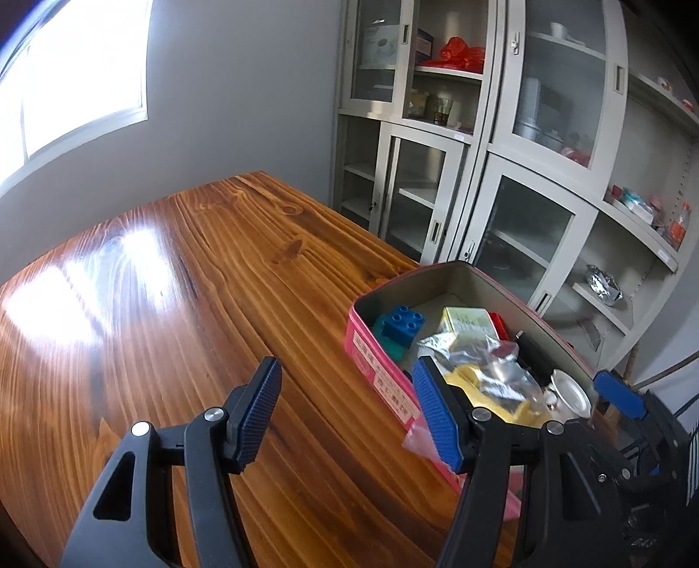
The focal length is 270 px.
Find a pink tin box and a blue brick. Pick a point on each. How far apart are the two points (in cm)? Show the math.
Pink tin box: at (428, 289), depth ≈ 31.6 cm
Blue brick: at (401, 326), depth ≈ 24.7 cm
Difference in the image plane ≈ 6.0 cm
Depth difference = 31.6 - 24.7 = 6.9 cm
Straight-line distance = √(difference in the image plane² + depth difference²) = √(6.0² + 6.9²) = 9.1 cm
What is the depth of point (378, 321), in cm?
27.5
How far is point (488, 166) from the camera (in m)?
0.779
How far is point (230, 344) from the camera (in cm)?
26.1
